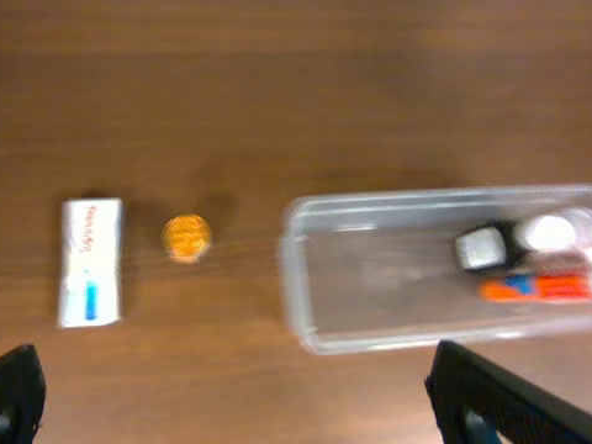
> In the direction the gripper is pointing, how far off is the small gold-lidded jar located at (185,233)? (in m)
Depth-wise, along the approach, the small gold-lidded jar located at (185,233) lies in front of the fingers by 0.265 m.
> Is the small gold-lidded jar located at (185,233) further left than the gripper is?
yes
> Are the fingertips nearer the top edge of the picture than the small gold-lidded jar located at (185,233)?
No.
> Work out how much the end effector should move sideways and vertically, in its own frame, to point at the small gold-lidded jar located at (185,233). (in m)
The in-plane displacement from the gripper axis to the small gold-lidded jar located at (185,233) amounts to 0.052 m left and 0.104 m down.
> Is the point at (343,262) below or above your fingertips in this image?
The point at (343,262) appears above the fingertips in the image.
